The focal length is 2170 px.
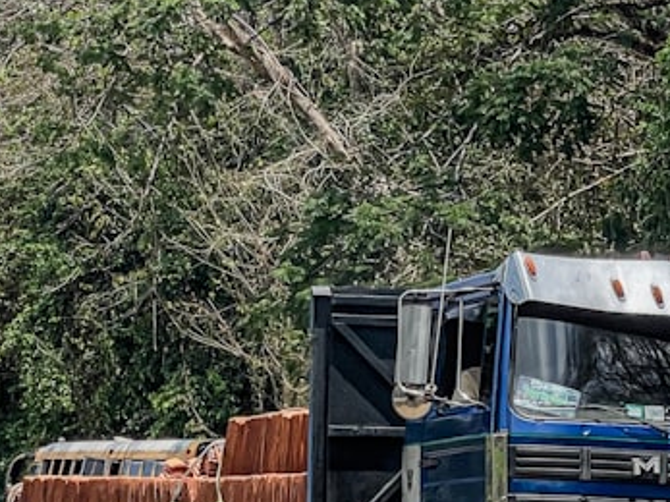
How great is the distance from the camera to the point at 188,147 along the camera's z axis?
30.7m

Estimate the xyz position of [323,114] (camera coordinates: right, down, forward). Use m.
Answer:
(-0.16, -1.79, 28.75)

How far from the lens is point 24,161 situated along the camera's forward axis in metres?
33.4

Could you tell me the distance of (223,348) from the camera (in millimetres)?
33530

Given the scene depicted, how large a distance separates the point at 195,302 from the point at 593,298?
23043 millimetres

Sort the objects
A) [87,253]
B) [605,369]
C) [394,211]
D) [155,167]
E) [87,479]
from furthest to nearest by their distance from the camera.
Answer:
[87,253], [155,167], [394,211], [87,479], [605,369]

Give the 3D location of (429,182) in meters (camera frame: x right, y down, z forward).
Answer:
(1.07, -0.78, 24.96)

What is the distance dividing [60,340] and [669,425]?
88.9ft

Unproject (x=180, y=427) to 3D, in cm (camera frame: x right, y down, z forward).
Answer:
(-247, 283, 3459)

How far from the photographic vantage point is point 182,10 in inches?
1029

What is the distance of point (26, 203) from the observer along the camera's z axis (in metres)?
38.1

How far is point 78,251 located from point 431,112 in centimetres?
1249

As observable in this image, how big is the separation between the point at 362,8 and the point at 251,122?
5629 millimetres

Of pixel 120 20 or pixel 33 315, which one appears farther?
pixel 33 315

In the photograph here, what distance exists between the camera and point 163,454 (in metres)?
16.2

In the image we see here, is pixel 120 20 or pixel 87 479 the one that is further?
pixel 120 20

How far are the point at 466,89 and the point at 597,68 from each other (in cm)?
149

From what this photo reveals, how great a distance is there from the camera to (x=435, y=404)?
12.3 meters

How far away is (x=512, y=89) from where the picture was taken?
2456 cm

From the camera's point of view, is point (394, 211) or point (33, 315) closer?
point (394, 211)

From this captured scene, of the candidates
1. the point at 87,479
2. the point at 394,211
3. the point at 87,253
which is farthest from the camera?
the point at 87,253

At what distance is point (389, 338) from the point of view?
13643 millimetres

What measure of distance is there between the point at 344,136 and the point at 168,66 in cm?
239
